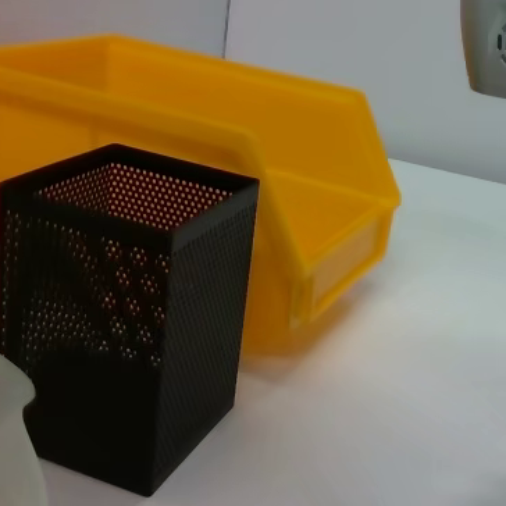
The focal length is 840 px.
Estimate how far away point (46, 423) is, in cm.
32.7
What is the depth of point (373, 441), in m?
0.376
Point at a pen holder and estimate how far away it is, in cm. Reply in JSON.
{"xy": [124, 249], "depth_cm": 29.6}
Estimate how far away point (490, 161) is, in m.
0.832
